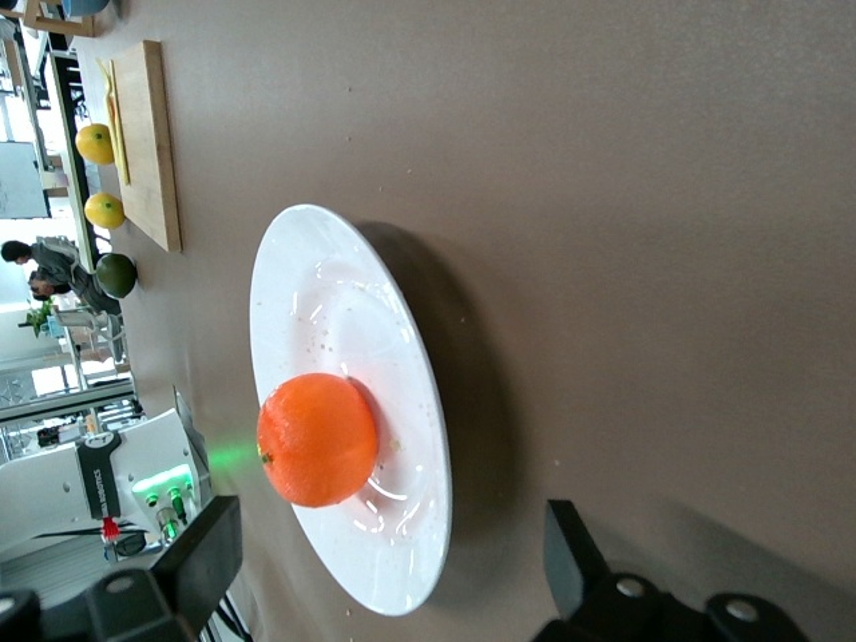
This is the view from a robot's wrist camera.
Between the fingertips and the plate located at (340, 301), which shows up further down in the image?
the fingertips

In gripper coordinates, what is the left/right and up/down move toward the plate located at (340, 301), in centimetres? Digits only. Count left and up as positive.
4.2, 5.5

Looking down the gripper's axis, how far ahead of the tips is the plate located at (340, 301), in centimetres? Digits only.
15.2

